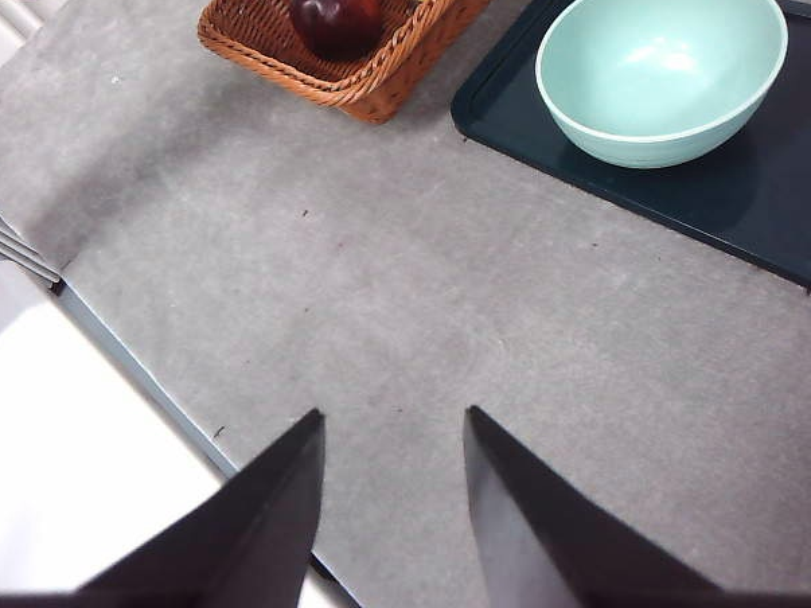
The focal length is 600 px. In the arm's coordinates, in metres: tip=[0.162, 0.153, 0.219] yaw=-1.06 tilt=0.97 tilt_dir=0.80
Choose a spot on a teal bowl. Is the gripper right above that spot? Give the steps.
Teal bowl: at (663, 59)
Spot straight below the gripper: (552, 557)
Error right in the image ≈ 0.103 m
Error up in the image ≈ 0.272 m
Image right, in the arm's axes = (cos(yaw), sin(yaw)) = (cos(-1.06), sin(-1.06)) = (0.489, -0.872)
Image up, in the arm's axes = (-sin(yaw), cos(yaw)) = (0.872, 0.489)
Move = error right × image right + error up × image up = 0.103 × (0.489, -0.872) + 0.272 × (0.872, 0.489) = (0.288, 0.043) m
Target = tip + move = (0.162, 0.153) + (0.288, 0.043) = (0.450, 0.196) m
Distance to move = √(0.288² + 0.043²) = 0.291 m
Lined up (within 0.02 m)? 0.291 ≥ 0.02, so no
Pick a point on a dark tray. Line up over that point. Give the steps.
Dark tray: at (740, 198)
Spot straight below the gripper: (552, 557)
Error right in the image ≈ 0.120 m
Error up in the image ≈ 0.170 m
Image right, in the arm's axes = (cos(yaw), sin(yaw)) = (cos(-1.06), sin(-1.06)) = (0.489, -0.872)
Image up, in the arm's axes = (-sin(yaw), cos(yaw)) = (0.872, 0.489)
Move = error right × image right + error up × image up = 0.120 × (0.489, -0.872) + 0.170 × (0.872, 0.489) = (0.207, -0.022) m
Target = tip + move = (0.162, 0.153) + (0.207, -0.022) = (0.369, 0.131) m
Distance to move = √(0.207² + (-0.022)²) = 0.208 m
Already lined up (within 0.02 m)? 0.208 ≥ 0.02, so no
